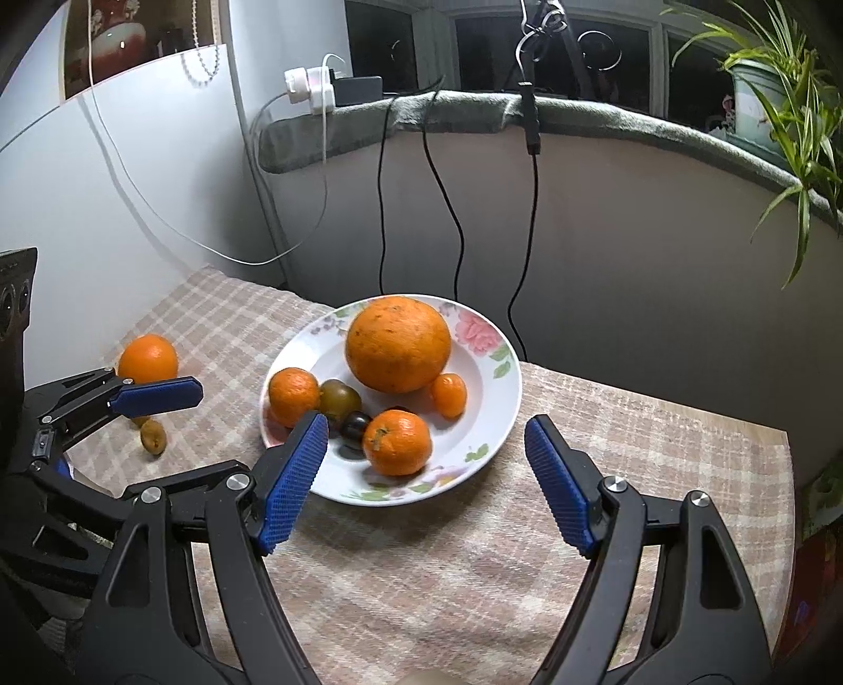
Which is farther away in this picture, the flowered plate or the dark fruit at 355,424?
flowered plate
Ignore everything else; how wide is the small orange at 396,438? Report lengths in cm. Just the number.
3.6
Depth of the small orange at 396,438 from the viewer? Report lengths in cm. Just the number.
15.7
